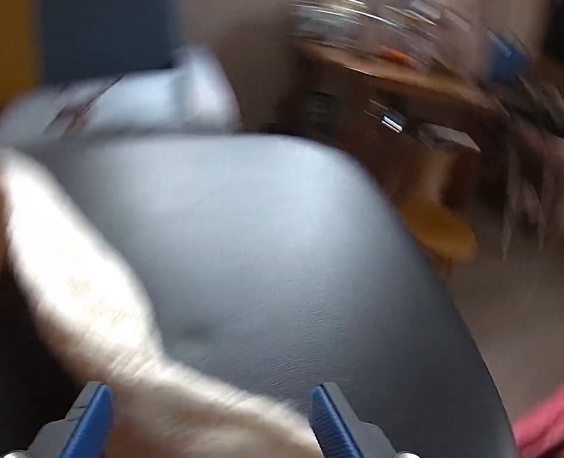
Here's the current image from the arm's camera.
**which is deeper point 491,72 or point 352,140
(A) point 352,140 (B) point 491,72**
B

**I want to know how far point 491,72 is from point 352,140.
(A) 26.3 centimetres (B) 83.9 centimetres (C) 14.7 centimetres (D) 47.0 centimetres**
B

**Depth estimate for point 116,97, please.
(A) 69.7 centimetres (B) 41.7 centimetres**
A

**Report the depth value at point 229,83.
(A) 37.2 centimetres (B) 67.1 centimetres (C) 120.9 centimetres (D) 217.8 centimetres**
C

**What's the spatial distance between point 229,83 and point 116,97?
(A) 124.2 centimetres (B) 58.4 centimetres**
B

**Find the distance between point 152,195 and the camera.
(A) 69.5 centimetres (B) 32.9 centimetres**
B

